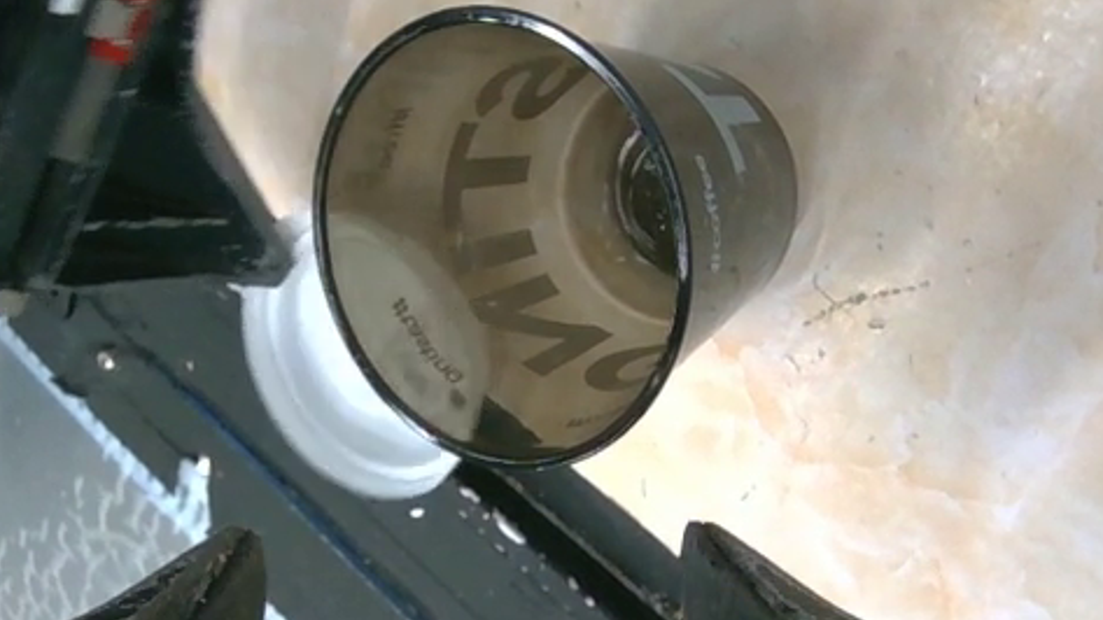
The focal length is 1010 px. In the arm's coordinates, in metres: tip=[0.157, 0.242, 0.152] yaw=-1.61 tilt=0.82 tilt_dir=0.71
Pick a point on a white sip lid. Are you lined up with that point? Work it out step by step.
White sip lid: pixel (341, 425)
Where the gripper would land, going straight down: (802, 355)
Gap right in the picture ≈ -0.151 m
Gap up in the picture ≈ -0.045 m
Picture right, in the arm's axes = (cos(yaw), sin(yaw)) = (cos(-1.61), sin(-1.61)) = (-0.039, -0.999)
Picture up, in the arm's axes = (-sin(yaw), cos(yaw)) = (0.999, -0.039)
Move = gap right · picture right + gap up · picture up = -0.151 · (-0.039, -0.999) + (-0.045) · (0.999, -0.039) = (-0.039, 0.153) m
Goal = tip + move = (0.157, 0.242) + (-0.039, 0.153) = (0.118, 0.395) m
Distance to move = √((-0.039)² + 0.153²) = 0.158 m
Lined up (within 0.02 m)? 0.158 ≥ 0.02, so no
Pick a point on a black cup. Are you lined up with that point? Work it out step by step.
Black cup: pixel (556, 196)
Where the gripper would land, going straight down: (802, 355)
Gap right in the picture ≈ -0.061 m
Gap up in the picture ≈ 0.039 m
Picture right, in the arm's axes = (cos(yaw), sin(yaw)) = (cos(-1.61), sin(-1.61)) = (-0.039, -0.999)
Picture up, in the arm's axes = (-sin(yaw), cos(yaw)) = (0.999, -0.039)
Move = gap right · picture right + gap up · picture up = -0.061 · (-0.039, -0.999) + 0.039 · (0.999, -0.039) = (0.041, 0.059) m
Goal = tip + move = (0.157, 0.242) + (0.041, 0.059) = (0.198, 0.301) m
Distance to move = √(0.041² + 0.059²) = 0.072 m
Lined up (within 0.02 m)? 0.072 ≥ 0.02, so no
